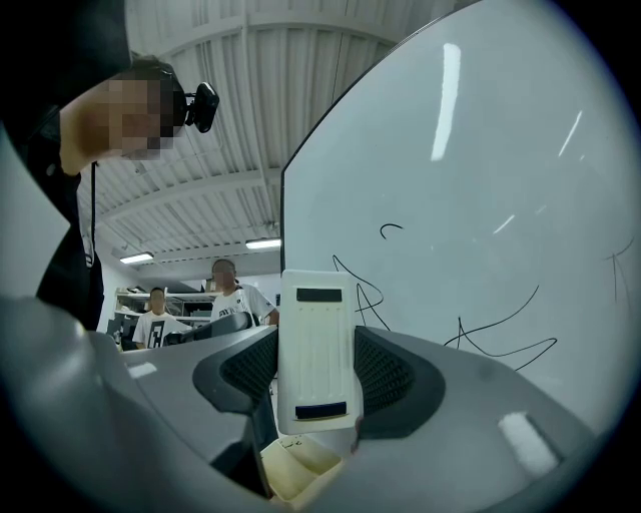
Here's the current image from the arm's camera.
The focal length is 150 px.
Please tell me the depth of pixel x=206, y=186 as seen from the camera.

Around 149.1 cm.

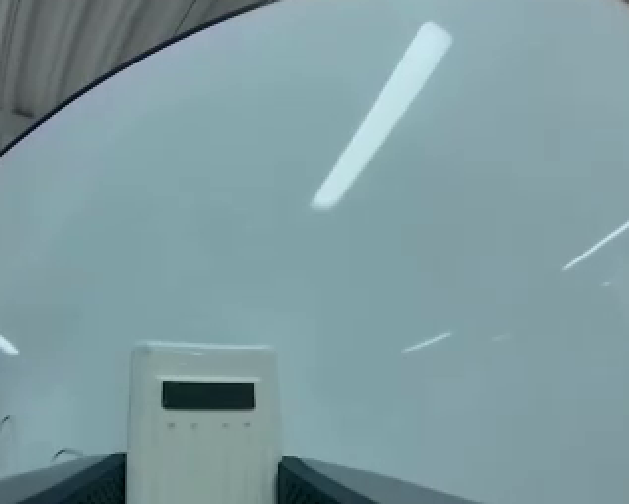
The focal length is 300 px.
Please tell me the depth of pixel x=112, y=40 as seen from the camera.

Around 111.0 cm.

